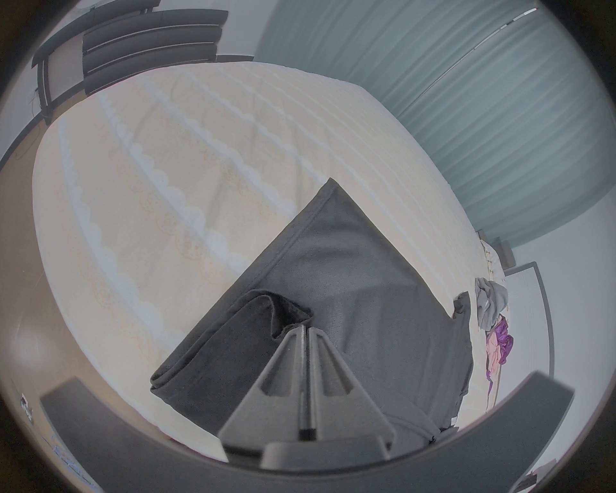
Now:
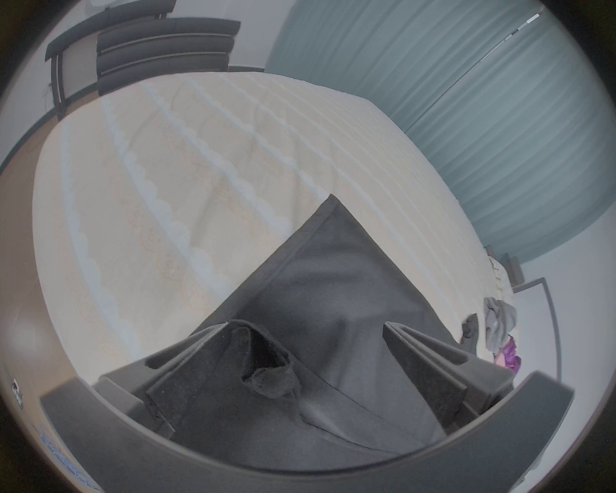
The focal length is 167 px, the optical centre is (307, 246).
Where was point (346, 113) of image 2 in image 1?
[339, 100]
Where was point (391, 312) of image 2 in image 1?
[387, 285]
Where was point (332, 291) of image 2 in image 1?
[335, 265]
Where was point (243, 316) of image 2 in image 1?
[262, 287]
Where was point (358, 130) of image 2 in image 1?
[351, 117]
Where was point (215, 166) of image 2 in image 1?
[221, 154]
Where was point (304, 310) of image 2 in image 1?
[312, 281]
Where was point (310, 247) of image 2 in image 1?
[314, 226]
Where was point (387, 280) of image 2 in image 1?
[383, 256]
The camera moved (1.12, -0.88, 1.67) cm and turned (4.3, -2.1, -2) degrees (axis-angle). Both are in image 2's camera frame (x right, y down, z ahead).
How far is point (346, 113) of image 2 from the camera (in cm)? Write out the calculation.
Same point in image 1: (339, 100)
Lens distortion: too large to triangulate
Estimated depth ≈ 42.5 cm
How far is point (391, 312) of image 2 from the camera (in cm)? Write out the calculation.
Same point in image 1: (387, 285)
Lens distortion: too large to triangulate
Estimated depth ≈ 17.3 cm
